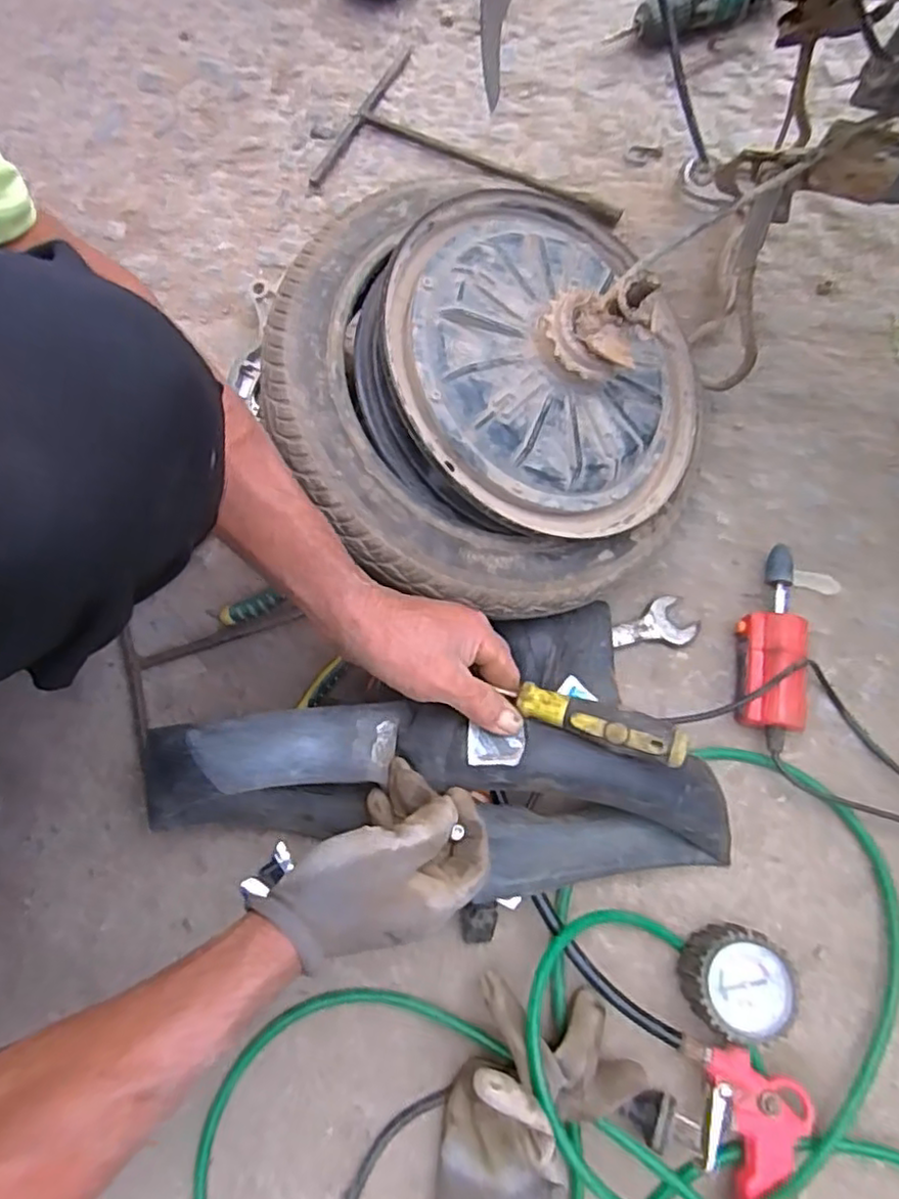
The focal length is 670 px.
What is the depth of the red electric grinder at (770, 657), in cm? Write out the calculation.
Endpoints: (775, 545), (774, 755)
Actual size ≈ 16.5 cm
Apparent size = sqrt((775 - 774)^2 + (755 - 545)^2) = 210 px
Distance = focal length * actual size / apparent size = 670 * 16.5 / 210 = 52.6 cm
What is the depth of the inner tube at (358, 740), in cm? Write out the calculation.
Endpoints: (146, 740), (729, 860)
Actual size ≈ 41.9 cm
Apparent size = sqrt((729 - 146)^2 + (860 - 740)^2) = 595 px
Distance = focal length * actual size / apparent size = 670 * 41.9 / 595 = 47.2 cm
